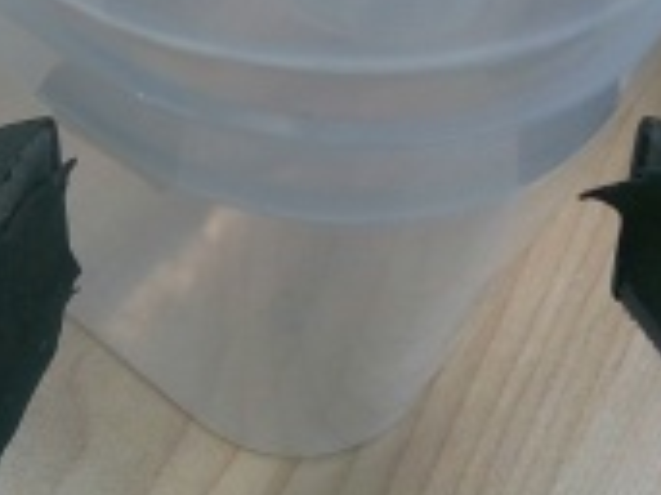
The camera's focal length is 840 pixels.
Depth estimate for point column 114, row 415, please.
6.1 in, roughly.

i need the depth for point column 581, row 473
It's 6.2 in away.

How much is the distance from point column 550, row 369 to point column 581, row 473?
~0.8 in

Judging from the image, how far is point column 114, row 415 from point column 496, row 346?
Straight line: 3.0 in.

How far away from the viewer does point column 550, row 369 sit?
6.6 in.

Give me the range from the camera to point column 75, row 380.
I'd say 6.3 in.

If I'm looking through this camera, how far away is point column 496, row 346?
Close to 6.7 in.

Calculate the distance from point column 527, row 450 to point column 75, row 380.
Close to 3.4 in.

